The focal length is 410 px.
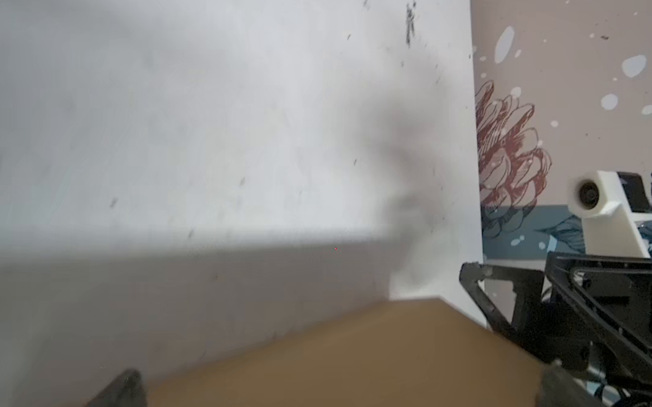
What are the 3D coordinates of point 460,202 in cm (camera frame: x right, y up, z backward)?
(19.1, 0.4, -57.5)

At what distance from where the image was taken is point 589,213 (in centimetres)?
30.7

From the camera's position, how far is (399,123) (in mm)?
409

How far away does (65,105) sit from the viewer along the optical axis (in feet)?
0.498

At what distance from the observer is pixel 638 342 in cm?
22.7

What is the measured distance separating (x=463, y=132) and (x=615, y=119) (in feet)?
0.813

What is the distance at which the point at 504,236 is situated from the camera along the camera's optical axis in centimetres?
71.6

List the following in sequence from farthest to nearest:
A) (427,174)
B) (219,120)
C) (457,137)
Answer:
(457,137) → (427,174) → (219,120)

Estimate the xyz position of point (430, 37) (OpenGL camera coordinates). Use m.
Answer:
(0.135, 0.201, -0.502)

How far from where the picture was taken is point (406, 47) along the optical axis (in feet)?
1.417

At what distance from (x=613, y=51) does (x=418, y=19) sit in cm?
38.3

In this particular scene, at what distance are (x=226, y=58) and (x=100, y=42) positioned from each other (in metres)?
0.067

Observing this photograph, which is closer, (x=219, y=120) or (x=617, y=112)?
(x=219, y=120)

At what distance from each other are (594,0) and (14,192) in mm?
806

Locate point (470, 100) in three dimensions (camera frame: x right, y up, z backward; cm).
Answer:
(23.6, 15.9, -64.6)

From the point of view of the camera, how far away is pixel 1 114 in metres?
0.136

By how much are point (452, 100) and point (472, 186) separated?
5.53 inches

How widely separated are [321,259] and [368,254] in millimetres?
68

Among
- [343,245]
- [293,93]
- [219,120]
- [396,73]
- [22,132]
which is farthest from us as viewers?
[396,73]

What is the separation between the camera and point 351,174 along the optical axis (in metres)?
0.324

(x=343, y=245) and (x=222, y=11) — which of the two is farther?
(x=343, y=245)

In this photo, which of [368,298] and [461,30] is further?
[461,30]

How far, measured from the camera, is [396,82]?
405mm
